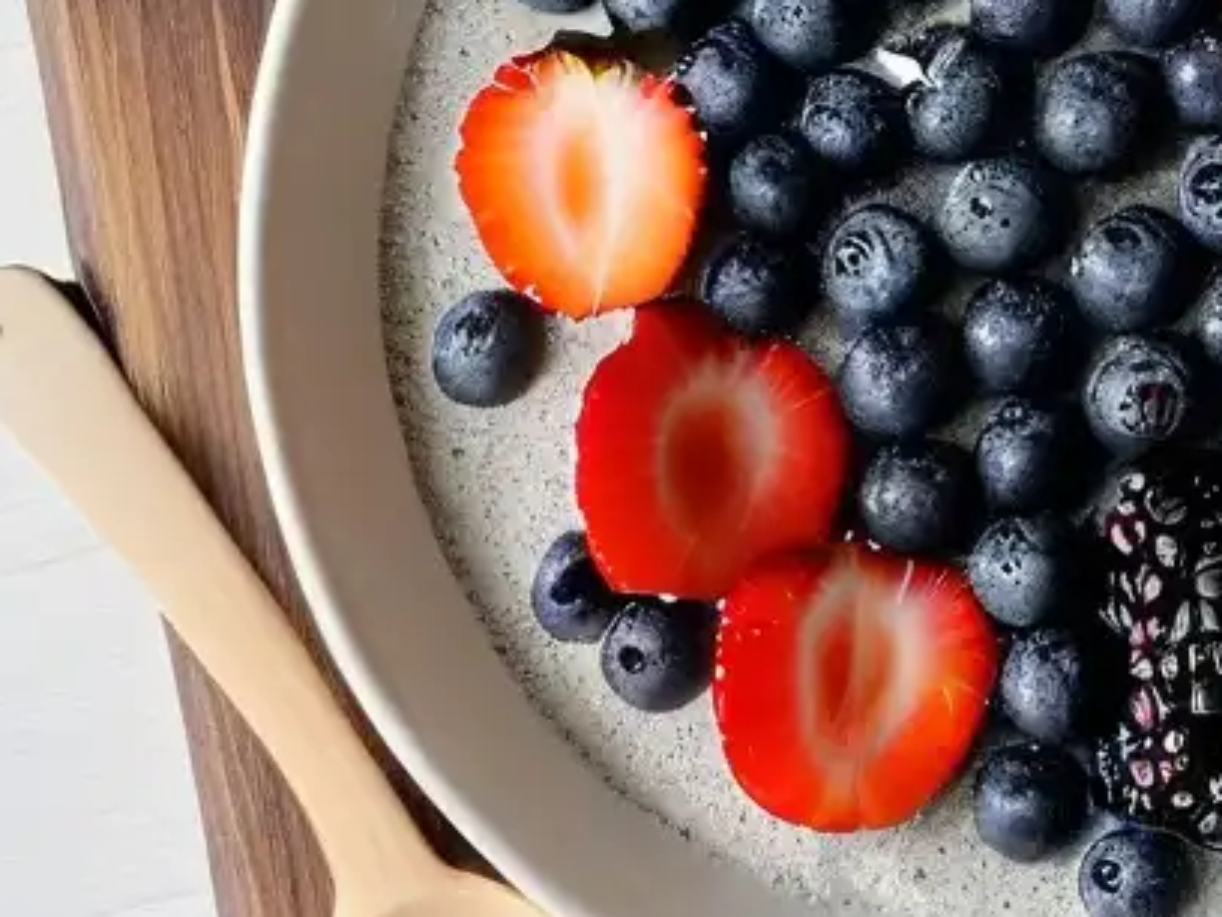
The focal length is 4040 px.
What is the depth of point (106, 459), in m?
0.44
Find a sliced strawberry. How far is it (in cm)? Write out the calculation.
Location: (702, 454)
Opposite edges: (615, 585), (780, 343)
Apparent size = √((780 − 615)² + (585 − 343)²) = 293 px
True size ≈ 3.0 cm
Depth = focal length × true size / apparent size = 4040 × 3.0 / 293 = 41.4 cm
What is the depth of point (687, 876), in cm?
42.4
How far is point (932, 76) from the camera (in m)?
0.41
